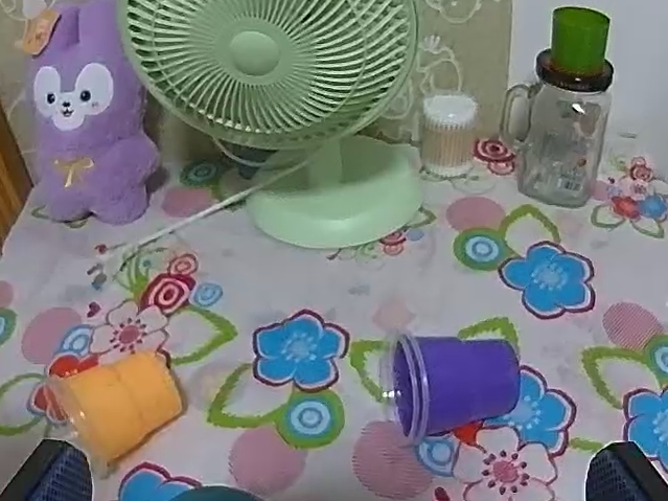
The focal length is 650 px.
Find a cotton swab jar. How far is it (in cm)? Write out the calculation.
Position in the image: (450, 135)
Opposite edges: (446, 178), (451, 92)
Size in pixels = √((451 - 446)² + (178 - 92)²) = 86 px
Real size ≈ 8.9 cm
Depth = focal length × real size / size in pixels = 650 × 8.9 / 86 = 67.3 cm
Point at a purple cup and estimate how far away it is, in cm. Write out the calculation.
Position in the image: (455, 386)
Opposite edges: (456, 337), (456, 429)
Size in pixels = 429 - 337 = 92 px
Real size ≈ 6.0 cm
Depth = focal length × real size / size in pixels = 650 × 6.0 / 92 = 42.4 cm
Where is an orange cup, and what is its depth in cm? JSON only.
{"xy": [123, 407], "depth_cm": 40.7}
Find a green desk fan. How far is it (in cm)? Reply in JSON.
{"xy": [275, 57], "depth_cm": 41.9}
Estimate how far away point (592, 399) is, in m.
0.443
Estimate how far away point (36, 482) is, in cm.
9.4
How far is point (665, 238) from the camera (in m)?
0.567
